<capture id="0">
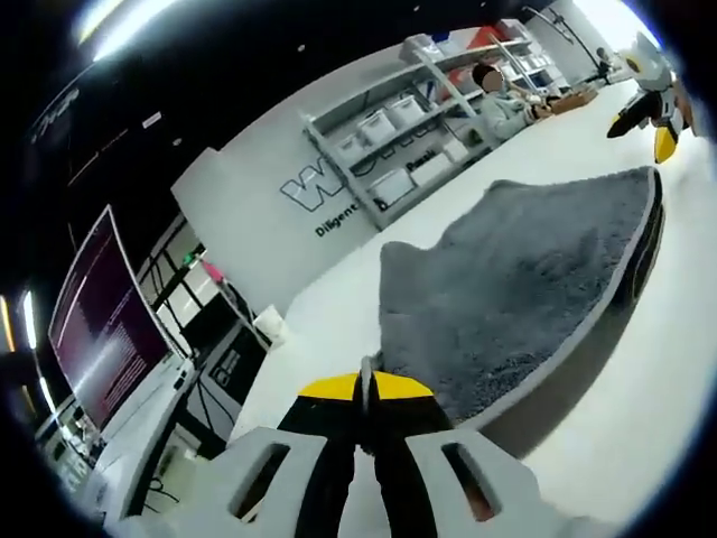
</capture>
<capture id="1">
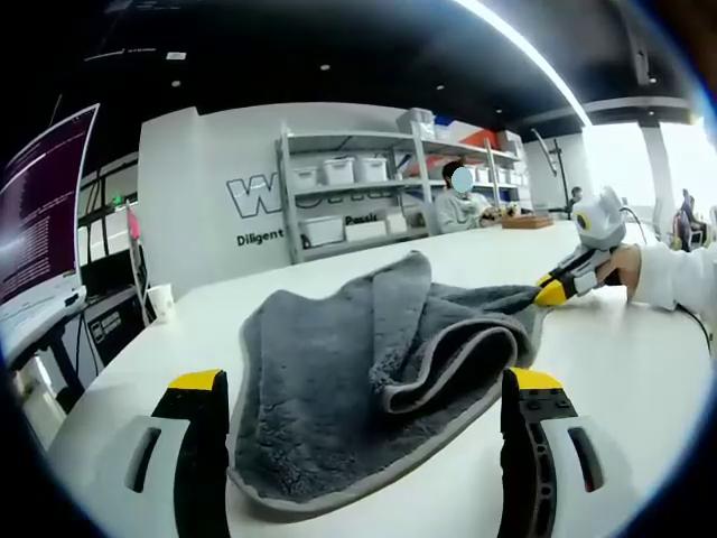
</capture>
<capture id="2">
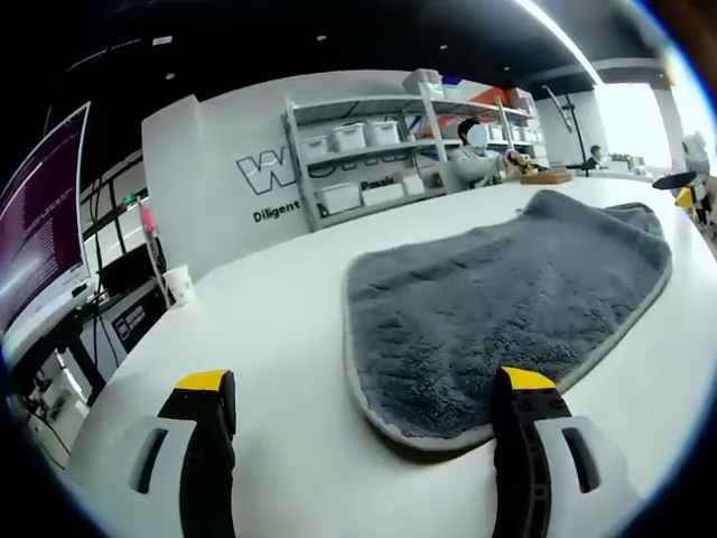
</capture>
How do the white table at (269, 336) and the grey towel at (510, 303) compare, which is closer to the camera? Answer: the grey towel
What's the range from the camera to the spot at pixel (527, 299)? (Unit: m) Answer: 0.16 m
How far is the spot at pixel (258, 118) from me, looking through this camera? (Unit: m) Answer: 2.11 m
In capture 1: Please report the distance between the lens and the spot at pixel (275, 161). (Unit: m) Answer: 2.40 m
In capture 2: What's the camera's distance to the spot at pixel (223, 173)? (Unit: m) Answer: 2.10 m
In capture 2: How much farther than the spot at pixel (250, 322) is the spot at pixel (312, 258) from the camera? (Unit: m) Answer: 0.25 m
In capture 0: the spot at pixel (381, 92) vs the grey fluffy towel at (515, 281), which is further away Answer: the spot at pixel (381, 92)
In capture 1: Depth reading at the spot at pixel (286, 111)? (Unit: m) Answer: 2.36 m
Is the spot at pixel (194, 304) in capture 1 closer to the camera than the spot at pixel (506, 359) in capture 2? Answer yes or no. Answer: no
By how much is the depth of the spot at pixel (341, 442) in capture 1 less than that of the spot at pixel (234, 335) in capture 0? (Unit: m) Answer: 2.11 m
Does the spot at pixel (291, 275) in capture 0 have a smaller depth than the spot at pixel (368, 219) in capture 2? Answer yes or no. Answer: no
